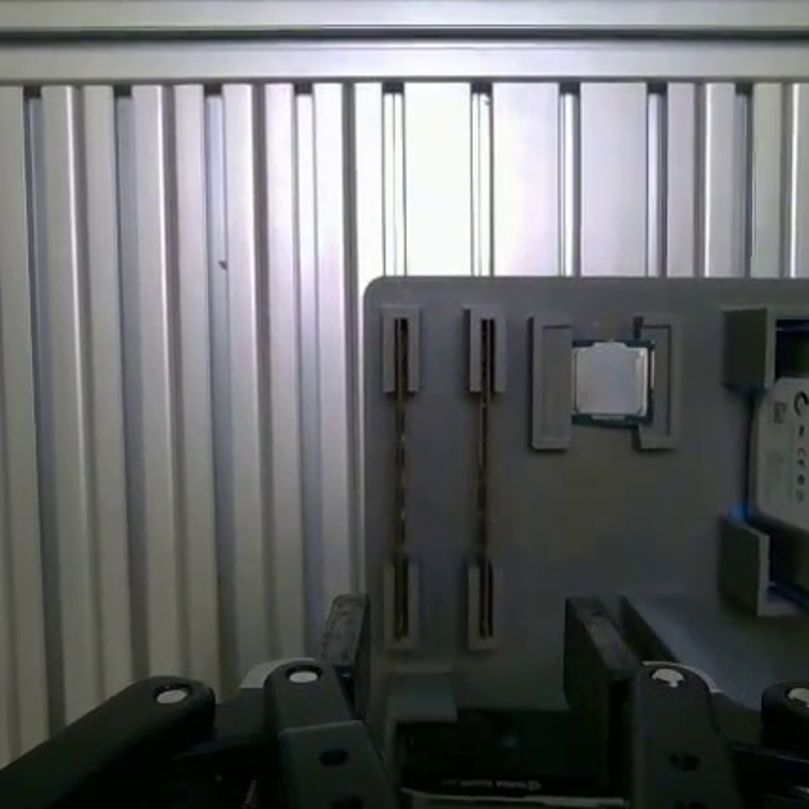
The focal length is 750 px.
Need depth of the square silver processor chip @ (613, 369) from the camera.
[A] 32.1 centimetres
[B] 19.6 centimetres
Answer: [A]
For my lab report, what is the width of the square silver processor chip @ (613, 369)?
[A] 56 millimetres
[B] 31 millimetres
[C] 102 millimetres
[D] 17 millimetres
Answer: [B]
